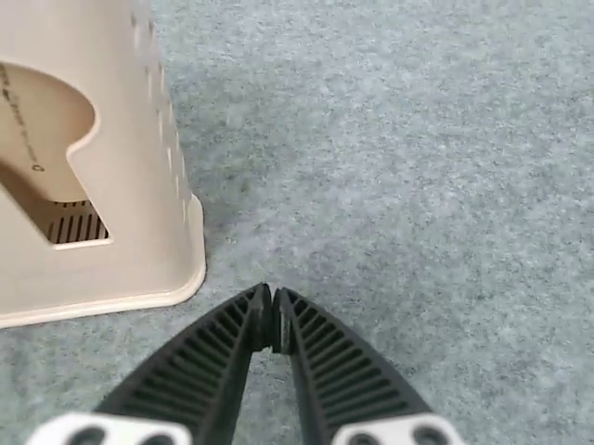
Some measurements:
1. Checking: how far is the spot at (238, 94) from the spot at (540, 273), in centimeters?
roughly 20.0 cm
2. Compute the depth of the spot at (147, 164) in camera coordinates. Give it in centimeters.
roughly 13.2 cm
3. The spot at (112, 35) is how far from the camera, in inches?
roughly 4.1 in
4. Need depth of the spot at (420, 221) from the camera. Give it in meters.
roughly 0.217 m
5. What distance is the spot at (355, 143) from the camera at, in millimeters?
roughly 247 mm
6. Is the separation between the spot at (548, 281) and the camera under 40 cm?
yes
